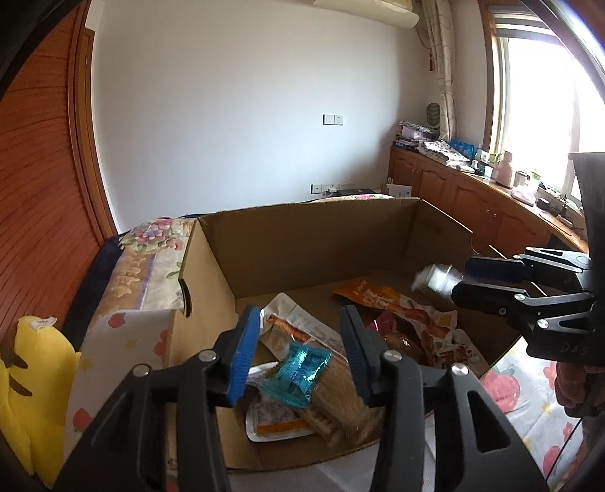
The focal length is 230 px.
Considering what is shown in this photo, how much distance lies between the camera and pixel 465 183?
1.178m

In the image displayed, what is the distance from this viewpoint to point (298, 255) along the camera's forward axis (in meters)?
0.293

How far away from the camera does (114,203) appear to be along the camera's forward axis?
1.489m

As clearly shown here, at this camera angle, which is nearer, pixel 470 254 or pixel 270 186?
pixel 470 254

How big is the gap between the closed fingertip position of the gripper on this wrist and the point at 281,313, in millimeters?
135

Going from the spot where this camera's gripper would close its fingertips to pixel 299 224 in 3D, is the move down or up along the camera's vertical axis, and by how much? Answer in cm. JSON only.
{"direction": "up", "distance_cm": 6.5}

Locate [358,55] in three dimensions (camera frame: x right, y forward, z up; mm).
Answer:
(465, 1330, 1574)

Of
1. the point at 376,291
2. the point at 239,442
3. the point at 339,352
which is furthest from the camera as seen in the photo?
the point at 376,291

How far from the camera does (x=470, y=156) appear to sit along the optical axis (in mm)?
1298

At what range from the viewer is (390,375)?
2.64 inches

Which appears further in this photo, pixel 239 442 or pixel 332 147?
pixel 332 147

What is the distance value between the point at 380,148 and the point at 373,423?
2.117 meters

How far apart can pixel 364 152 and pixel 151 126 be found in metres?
1.768

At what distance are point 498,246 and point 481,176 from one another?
19.48 inches

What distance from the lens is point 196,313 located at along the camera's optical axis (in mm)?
156

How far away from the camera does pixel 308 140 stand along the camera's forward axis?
1691 mm

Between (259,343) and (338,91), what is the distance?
1.884m

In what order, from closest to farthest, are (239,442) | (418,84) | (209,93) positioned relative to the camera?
(239,442)
(209,93)
(418,84)

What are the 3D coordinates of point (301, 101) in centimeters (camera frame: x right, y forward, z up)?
(0.5, 149.7, 113.0)

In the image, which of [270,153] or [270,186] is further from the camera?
[270,186]

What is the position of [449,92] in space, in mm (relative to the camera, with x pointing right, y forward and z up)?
(1187, 1242, 1265)

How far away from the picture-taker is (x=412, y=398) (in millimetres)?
51

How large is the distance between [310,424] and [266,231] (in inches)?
8.11

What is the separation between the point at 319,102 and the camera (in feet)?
5.015

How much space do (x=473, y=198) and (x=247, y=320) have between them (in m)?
1.570

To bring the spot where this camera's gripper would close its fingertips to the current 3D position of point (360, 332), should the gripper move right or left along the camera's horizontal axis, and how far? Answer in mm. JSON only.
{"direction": "right", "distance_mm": 25}

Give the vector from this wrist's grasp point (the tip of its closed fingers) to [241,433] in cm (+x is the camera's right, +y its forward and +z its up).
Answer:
(-4.6, 0.5, -10.7)
